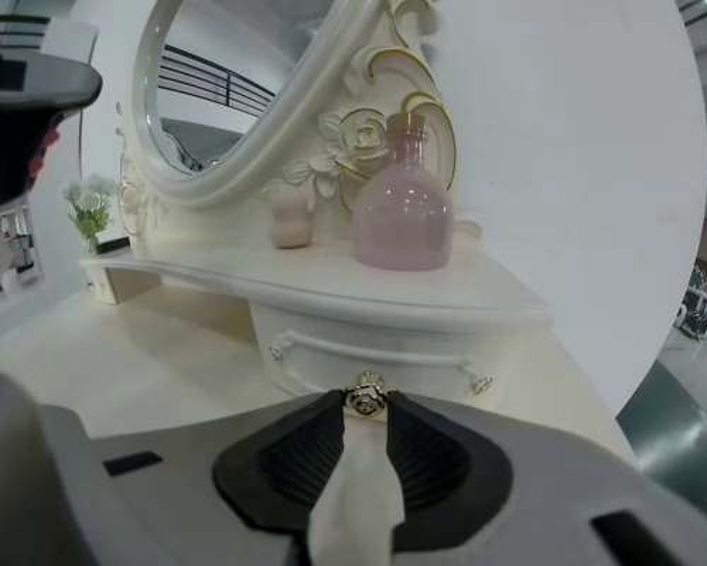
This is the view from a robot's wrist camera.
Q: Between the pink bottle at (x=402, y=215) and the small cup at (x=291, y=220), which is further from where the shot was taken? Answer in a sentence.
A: The more distant is the small cup.
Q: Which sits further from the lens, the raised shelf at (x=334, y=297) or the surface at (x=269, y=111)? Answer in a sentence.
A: It would be the surface at (x=269, y=111).
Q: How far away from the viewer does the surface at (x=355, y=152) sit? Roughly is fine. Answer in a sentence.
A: The camera is 18 centimetres from the surface at (x=355, y=152).
